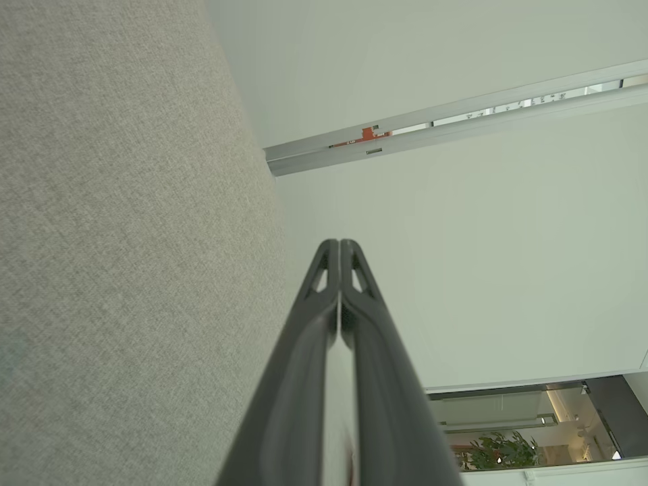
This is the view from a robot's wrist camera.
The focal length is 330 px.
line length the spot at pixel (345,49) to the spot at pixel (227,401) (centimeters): 62.6
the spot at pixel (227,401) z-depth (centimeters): 25.3
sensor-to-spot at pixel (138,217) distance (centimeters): 19.8
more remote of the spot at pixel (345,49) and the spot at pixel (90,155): spot at pixel (345,49)
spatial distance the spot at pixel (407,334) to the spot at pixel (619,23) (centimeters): 90.7
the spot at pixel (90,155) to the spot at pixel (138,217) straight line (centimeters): 4.2
